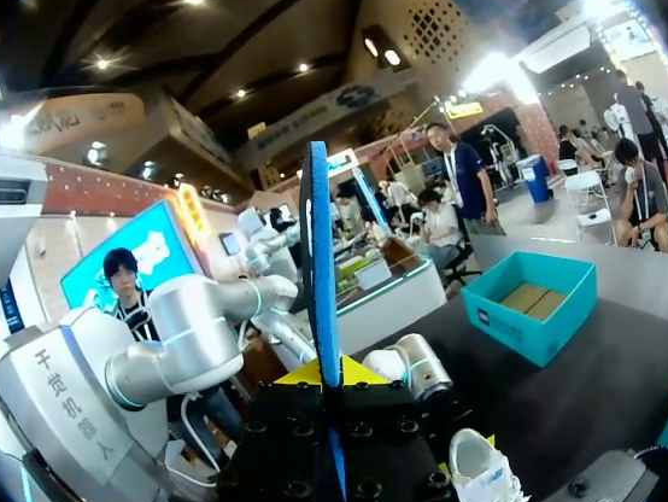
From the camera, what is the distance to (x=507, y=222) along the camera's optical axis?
11.727 ft

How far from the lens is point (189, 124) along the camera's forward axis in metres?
4.534

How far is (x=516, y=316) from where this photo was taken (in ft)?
1.600

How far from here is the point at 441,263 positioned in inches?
93.64

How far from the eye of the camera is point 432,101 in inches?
207.81

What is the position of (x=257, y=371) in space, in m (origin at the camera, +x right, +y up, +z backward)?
(-0.628, -0.974, -1.841)

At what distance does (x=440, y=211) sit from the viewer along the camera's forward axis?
2.568m

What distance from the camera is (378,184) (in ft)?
20.568

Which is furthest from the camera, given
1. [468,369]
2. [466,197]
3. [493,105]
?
[493,105]

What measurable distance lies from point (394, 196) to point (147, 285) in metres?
4.359

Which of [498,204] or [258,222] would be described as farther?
[498,204]

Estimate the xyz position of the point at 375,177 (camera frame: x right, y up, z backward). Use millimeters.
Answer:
(1094, 1932, -6457)

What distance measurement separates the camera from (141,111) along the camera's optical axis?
10.387 ft

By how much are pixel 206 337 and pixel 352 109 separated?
6781mm

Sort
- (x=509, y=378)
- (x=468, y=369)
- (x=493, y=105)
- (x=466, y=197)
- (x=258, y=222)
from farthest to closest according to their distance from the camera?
(x=493, y=105) > (x=258, y=222) > (x=466, y=197) > (x=468, y=369) > (x=509, y=378)

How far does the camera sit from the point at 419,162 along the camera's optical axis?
6.112 metres

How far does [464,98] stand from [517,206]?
3.114m

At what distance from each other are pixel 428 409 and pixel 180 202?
5455 mm

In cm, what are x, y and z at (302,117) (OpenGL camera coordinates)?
(-84.3, 356.4, -608.0)

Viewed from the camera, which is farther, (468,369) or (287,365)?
(287,365)

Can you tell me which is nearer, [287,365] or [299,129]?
[287,365]

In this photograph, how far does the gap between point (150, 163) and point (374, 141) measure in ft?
17.620

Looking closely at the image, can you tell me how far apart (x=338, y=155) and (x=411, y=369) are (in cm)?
654.4
